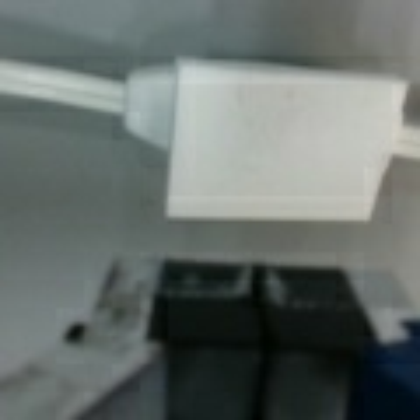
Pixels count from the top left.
Q1. How broad is the white inline switch? Use mm. Roughly is fine.
A1. around 31 mm

Q2. What length does the white inline switch have? Use mm. Roughly is fine.
A2. around 48 mm

Q3. What's the distance from my viewpoint to the white inline switch? Use mm. Roughly is fine.
A3. around 102 mm

